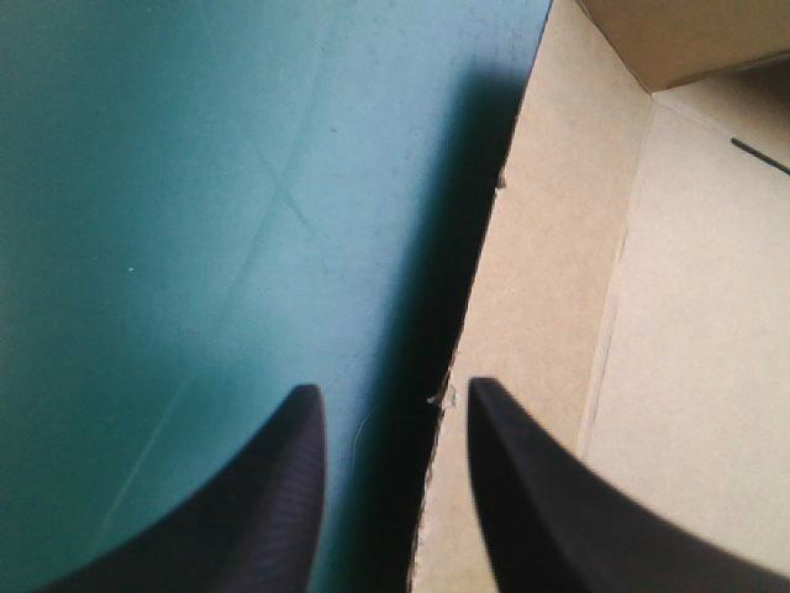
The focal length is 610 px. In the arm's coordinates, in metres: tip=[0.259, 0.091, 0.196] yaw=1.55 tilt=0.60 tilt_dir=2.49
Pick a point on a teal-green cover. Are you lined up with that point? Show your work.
Teal-green cover: at (187, 187)
Spot straight below the gripper: (276, 383)
Error right in the image ≈ -0.033 m
Error up in the image ≈ 0.073 m
Image right, in the arm's axes = (cos(yaw), sin(yaw)) = (cos(1.55), sin(1.55)) = (0.021, 1.000)
Image up, in the arm's axes = (-sin(yaw), cos(yaw)) = (-1.000, 0.021)
Move = error right × image right + error up × image up = -0.033 × (0.021, 1.000) + 0.073 × (-1.000, 0.021) = (-0.074, -0.031) m
New position = tip + move = (0.259, 0.091) + (-0.074, -0.031) = (0.185, 0.060) m
Length of the move = √((-0.074)² + (-0.031)²) = 0.080 m
Lined up (within 0.02 m)? 0.080 ≥ 0.02, so no
